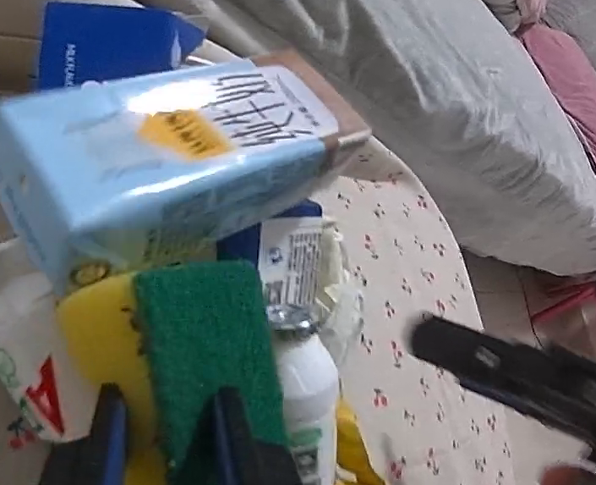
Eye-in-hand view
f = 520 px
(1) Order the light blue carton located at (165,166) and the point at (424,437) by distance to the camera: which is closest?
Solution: The light blue carton located at (165,166)
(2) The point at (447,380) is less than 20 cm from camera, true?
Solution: No
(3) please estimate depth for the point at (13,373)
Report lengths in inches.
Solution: 5.4 in
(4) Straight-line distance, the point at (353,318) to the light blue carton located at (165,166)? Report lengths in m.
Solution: 0.144 m
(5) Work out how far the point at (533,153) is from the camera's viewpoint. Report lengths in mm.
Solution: 635 mm
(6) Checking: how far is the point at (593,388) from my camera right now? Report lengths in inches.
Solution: 6.0 in
